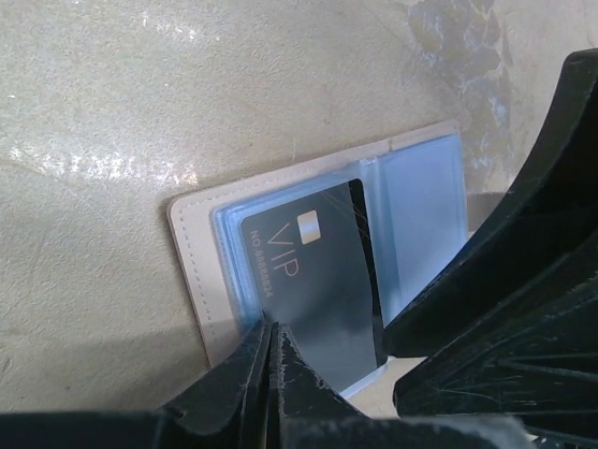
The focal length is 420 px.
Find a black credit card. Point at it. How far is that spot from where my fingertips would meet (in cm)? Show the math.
Where the fingertips would meet: pixel (270, 330), depth: about 14.8 cm
Black credit card: pixel (320, 279), depth: about 16.5 cm
Ahead = object depth - fingertip depth = 16.5 - 14.8 = 1.7 cm
Right of the fingertips: about 1.9 cm
Down from the fingertips: about -1.7 cm
Straight-line distance = sqrt(ahead^2 + right^2 + down^2) = sqrt(1.7^2 + 1.9^2 + (-1.7)^2) = 3.1 cm
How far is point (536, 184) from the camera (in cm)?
13.4
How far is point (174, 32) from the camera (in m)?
0.126
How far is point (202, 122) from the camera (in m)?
0.135
